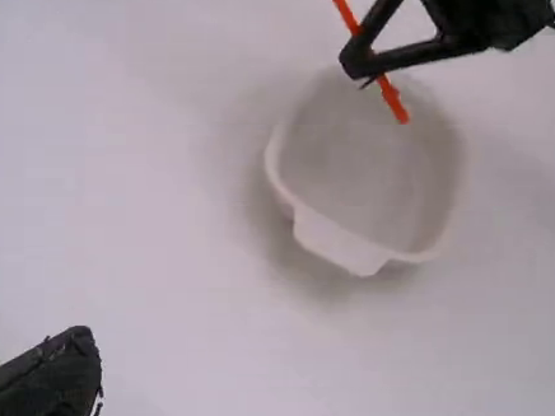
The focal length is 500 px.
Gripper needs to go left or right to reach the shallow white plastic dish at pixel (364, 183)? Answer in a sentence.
With the gripper as reference, the shallow white plastic dish at pixel (364, 183) sits to the right.
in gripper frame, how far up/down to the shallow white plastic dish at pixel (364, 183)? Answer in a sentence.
The TCP, moving up or down in the end effector's frame to center on the shallow white plastic dish at pixel (364, 183), needs to go 4 in down.
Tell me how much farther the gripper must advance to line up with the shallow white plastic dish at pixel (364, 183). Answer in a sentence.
Projected onto the approach axis, the distance from the fingertips to the shallow white plastic dish at pixel (364, 183) comes to 11 in.
